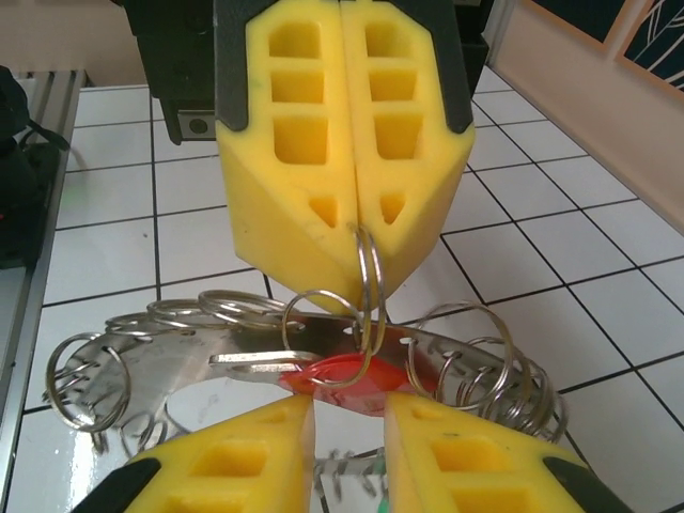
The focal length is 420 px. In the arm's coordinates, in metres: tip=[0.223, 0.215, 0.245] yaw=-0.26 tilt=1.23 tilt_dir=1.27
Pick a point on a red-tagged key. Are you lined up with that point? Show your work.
Red-tagged key: pixel (345, 366)
Going straight down, the gripper lands: below the image
Error right in the image ≈ -0.002 m
Error up in the image ≈ 0.007 m
Image right, in the arm's axes = (cos(yaw), sin(yaw)) = (cos(-0.26), sin(-0.26)) = (0.966, -0.257)
Image up, in the arm's axes = (-sin(yaw), cos(yaw)) = (0.257, 0.966)
Move = error right * image right + error up * image up = -0.002 * (0.966, -0.257) + 0.007 * (0.257, 0.966) = (0.000, 0.007) m
Target = tip + move = (0.223, 0.215) + (0.000, 0.007) = (0.223, 0.222) m
Distance to move = sqrt(0.000^2 + 0.007^2) = 0.007 m
Lined up (within 0.02 m)? 0.007 < 0.02, so yes
